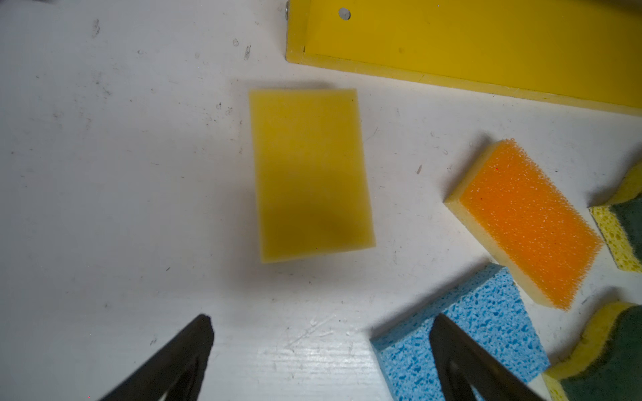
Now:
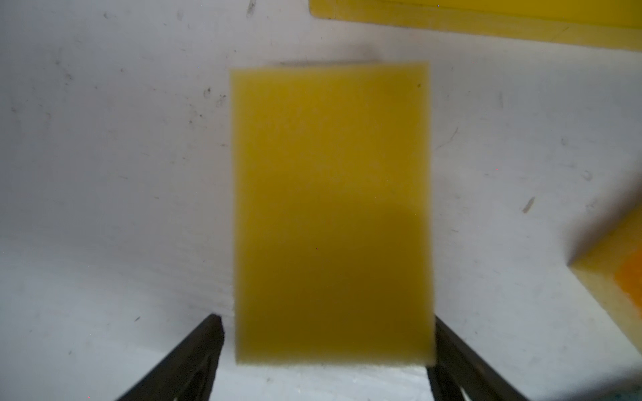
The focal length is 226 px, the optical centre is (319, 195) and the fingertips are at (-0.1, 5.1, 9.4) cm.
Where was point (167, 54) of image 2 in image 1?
[188, 80]
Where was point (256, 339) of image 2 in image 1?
[274, 248]
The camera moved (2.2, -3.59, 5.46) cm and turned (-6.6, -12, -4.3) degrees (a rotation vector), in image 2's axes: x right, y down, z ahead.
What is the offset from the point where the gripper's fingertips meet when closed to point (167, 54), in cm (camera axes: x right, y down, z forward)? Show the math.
Same point in image 1: (188, 80)
Lens distortion: small
Corrected for the turn = (188, 80) rotated by (6.6, 12, 4.3) degrees = (248, 50)
Parallax in x = 248 - 167 = 81 px
Pixels from centre = 248 - 319 = -71 px
Depth = (focal length * move right - pixels from centre * move ahead) / parallax = (226 * 2.2 - (-71) * 5.46) / 81 = (497.2 - (-387.66)) / 81 = 884.86 / 81 = 10.9 cm
Right of the camera: about -7.4 cm
Down from the camera: about -6.3 cm
From the fingertips = (right, down, depth) - fingertips = (-7.4, -6.3, 10.9) - (-0.1, 5.1, 9.4) = (-7.3, -11.4, 1.5) cm
Is that point where the fingertips would close? no
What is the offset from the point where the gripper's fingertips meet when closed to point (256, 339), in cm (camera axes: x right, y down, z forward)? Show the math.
Same point in image 1: (274, 248)
Lens distortion: small
Corrected for the turn = (274, 248) rotated by (6.6, 12, 4.3) degrees = (320, 219)
Parallax in y = 219 - 339 = -120 px
Pixels from centre = 219 - 195 = 24 px
Depth = (focal length * move down - pixels from centre * move ahead) / parallax = (226 * (-3.59) - 24 * 5.46) / (-120) = (-811.34 - 131.04) / (-120) = -942.38 / (-120) = 7.9 cm
Right of the camera: about -2.2 cm
Down from the camera: about 4.7 cm
From the fingertips = (right, down, depth) - fingertips = (-2.2, 4.7, 7.9) - (-0.1, 5.1, 9.4) = (-2.1, -0.4, -1.5) cm
Is that point where the fingertips would close? maybe
